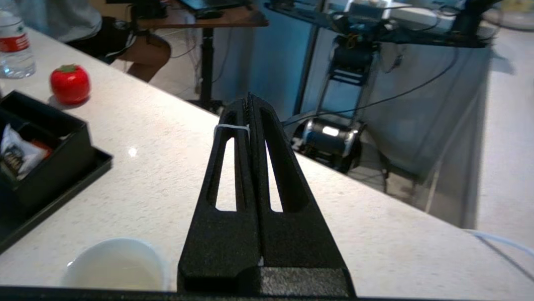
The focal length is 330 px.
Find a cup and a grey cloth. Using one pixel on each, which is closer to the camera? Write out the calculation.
Cup: at (120, 265), depth ≈ 29.9 cm
Grey cloth: at (62, 15), depth ≈ 124.5 cm
Depths: 29.9 < 124.5
Closer to the camera: cup
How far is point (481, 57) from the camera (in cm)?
120.5
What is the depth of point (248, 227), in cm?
7.6
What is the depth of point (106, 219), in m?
0.44
